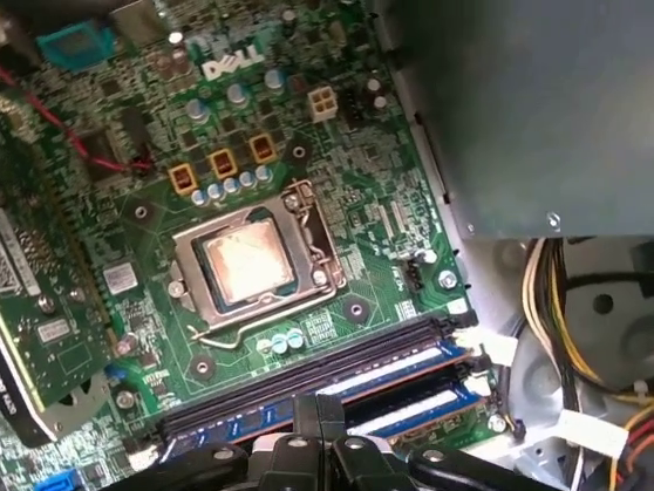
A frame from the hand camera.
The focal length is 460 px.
To be horizontally centred in the wrist-camera photo, does the motherboard seen at (191, 237) need to move right or left?
=> right
Does the CPU socket stay within the width that fits between gripper fingers opened to 2 cm?
=> no
In camera terms, the target is the CPU socket seen at (253, 266): what left/right, up/down and forward/back move should the motherboard seen at (191, 237) make to get there?
=> right by 2.7 cm, down by 1.3 cm and forward by 0.0 cm
